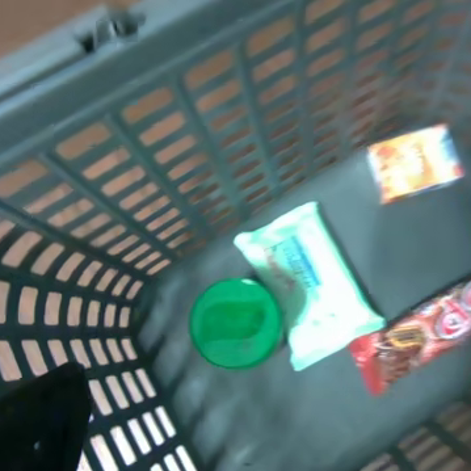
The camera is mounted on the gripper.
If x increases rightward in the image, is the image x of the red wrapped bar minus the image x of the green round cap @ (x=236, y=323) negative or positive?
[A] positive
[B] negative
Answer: A
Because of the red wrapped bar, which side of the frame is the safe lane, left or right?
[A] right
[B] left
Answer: B
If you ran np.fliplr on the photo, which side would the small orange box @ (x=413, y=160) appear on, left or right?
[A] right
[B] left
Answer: B
